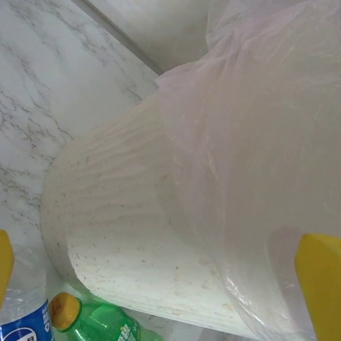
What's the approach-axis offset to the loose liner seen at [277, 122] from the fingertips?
0.072 m forward.
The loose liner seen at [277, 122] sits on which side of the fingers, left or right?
Confirmed: right.
